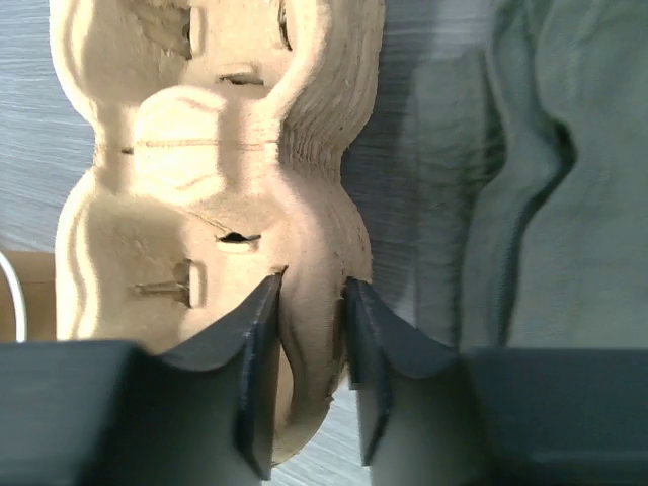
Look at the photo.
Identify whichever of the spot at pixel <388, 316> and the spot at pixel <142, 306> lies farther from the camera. the spot at pixel <142, 306>
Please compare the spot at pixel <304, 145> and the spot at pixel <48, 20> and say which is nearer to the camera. the spot at pixel <304, 145>
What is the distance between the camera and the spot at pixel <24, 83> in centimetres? roughly 36.5 cm
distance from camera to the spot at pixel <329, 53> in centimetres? roughly 11.5 cm
